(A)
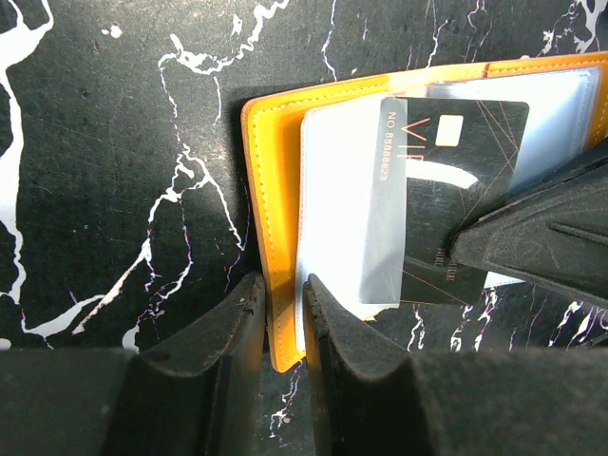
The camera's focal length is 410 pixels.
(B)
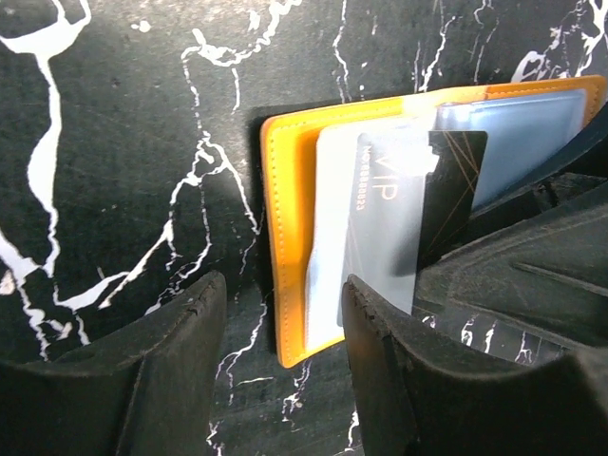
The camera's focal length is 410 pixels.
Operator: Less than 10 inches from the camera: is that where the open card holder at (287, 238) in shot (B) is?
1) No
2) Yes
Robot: 2
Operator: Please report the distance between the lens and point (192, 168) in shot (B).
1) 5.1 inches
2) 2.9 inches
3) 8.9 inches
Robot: 1
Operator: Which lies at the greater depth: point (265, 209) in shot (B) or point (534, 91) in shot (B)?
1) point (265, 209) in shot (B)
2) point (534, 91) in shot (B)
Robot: 2
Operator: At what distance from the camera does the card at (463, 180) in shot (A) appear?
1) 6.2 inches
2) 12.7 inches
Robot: 1
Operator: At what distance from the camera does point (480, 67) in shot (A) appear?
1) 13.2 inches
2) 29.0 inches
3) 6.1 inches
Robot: 3
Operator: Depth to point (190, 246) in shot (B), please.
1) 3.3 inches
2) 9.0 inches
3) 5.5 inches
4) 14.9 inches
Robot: 3
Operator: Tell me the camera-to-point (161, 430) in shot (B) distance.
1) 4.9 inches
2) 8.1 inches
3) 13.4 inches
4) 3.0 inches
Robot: 4
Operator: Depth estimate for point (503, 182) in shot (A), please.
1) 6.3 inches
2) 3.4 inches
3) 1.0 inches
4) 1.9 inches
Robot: 1
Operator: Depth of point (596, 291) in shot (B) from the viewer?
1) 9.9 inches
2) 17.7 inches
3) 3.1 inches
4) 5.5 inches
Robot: 4
